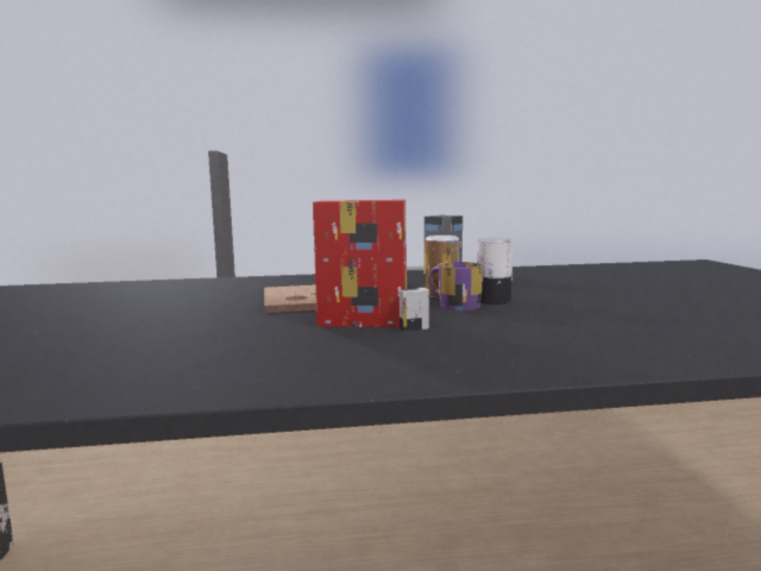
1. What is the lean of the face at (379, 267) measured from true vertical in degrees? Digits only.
0
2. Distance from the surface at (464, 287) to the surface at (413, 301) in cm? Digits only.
16.4
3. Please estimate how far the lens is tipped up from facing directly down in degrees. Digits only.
80
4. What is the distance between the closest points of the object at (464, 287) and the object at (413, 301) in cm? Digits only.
12.5
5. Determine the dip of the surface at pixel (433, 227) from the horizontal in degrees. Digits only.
90
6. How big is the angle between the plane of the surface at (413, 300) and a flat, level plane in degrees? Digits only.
90
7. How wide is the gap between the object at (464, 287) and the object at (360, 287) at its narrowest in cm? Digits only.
9.4
